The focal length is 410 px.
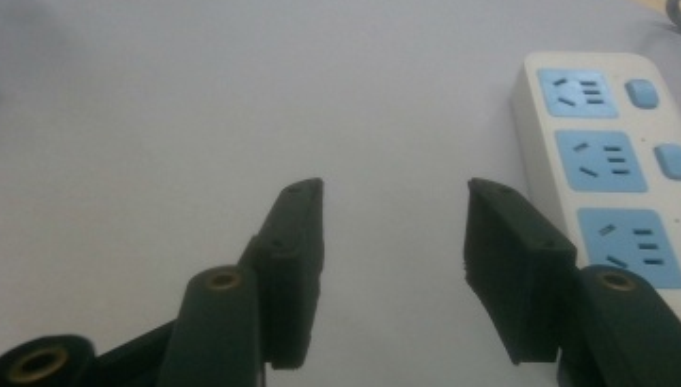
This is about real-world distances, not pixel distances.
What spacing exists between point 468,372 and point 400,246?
6.0 cm

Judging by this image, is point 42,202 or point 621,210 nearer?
point 621,210

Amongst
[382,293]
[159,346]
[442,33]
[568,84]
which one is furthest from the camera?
[442,33]

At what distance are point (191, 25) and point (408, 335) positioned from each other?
24.4cm

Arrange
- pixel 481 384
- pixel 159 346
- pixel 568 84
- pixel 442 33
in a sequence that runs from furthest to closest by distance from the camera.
pixel 442 33 > pixel 568 84 > pixel 481 384 > pixel 159 346

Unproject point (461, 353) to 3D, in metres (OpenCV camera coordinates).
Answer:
(0.050, 0.066, 0.168)

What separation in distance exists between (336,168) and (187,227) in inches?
3.11

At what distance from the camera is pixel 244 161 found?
0.221m

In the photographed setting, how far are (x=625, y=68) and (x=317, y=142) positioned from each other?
0.168 meters

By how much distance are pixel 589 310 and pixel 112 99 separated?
26.6 centimetres

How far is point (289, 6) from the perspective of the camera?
0.952 ft

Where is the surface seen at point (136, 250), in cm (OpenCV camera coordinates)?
(-9.5, 2.6, 19.7)

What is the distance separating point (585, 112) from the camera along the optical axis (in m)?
0.192

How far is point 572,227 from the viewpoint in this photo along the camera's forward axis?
16.2 cm

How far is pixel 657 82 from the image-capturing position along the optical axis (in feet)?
0.659

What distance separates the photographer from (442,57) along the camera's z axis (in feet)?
0.846

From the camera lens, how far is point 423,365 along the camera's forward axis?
0.545 feet

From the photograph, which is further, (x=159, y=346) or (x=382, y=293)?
(x=382, y=293)

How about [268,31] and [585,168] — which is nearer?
[585,168]

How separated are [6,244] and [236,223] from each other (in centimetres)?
10.9

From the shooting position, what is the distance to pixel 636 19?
272 mm

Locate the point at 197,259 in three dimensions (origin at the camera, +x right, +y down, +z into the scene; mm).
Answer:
(-66, 30, 194)

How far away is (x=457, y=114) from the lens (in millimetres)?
233
